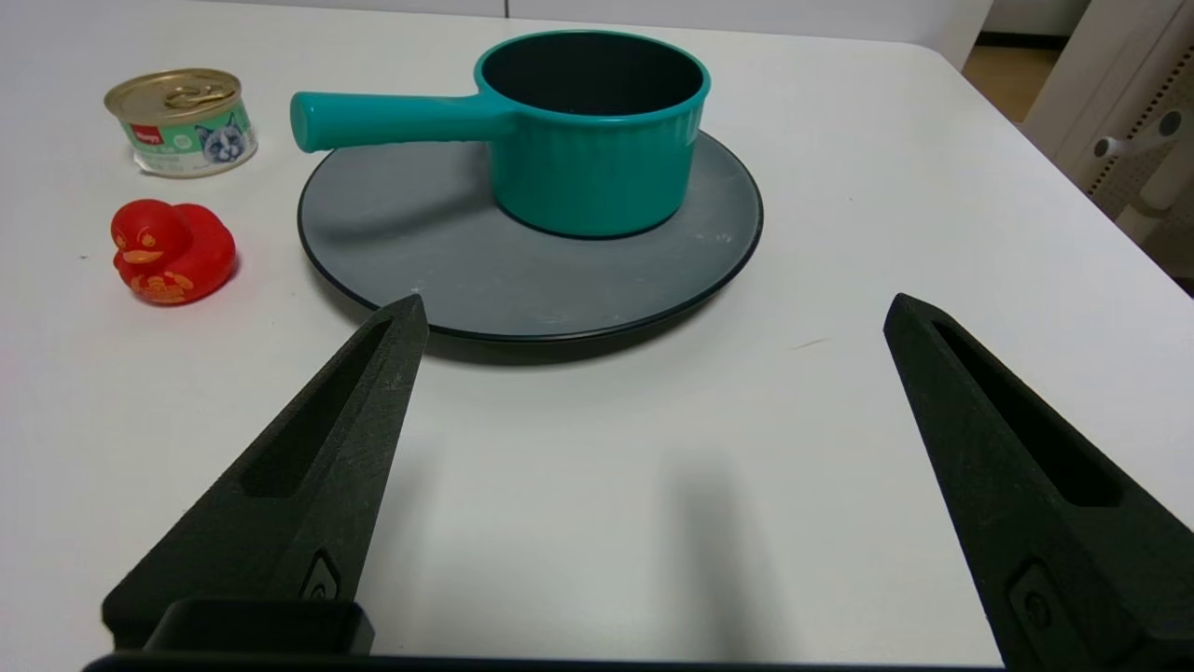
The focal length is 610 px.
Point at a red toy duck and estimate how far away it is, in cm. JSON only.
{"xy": [175, 248], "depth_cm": 25.4}
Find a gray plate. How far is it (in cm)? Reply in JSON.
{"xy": [408, 231], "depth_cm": 29.1}
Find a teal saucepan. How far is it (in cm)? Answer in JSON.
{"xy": [599, 143], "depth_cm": 25.9}
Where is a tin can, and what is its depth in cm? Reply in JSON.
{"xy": [175, 108], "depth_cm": 32.7}
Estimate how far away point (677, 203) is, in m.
0.31
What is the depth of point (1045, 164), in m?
0.41
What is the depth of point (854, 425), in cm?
23.1
